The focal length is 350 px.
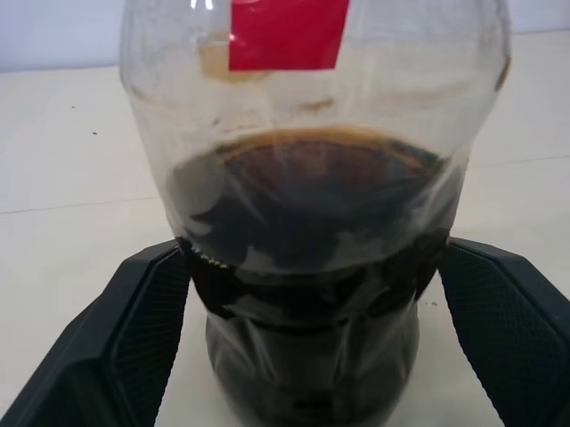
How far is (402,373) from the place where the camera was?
3.79 inches

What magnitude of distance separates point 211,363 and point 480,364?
75 mm

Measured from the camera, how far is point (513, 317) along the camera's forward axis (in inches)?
2.66

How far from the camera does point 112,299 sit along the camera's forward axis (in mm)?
65

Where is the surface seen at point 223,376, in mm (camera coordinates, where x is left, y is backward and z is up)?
(18, -105, -47)

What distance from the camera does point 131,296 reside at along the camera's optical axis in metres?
0.065

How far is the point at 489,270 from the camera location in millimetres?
75

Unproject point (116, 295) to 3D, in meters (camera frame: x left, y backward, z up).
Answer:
(0.032, -0.066, -0.015)

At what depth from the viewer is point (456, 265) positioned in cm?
8.8

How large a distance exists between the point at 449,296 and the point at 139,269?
0.075 metres

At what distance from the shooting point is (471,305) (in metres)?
0.081

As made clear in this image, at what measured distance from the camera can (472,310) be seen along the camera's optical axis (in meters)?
0.080

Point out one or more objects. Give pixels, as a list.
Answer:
- dark drink [313,214]

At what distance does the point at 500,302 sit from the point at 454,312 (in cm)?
1.7

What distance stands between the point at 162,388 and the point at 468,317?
0.230 ft
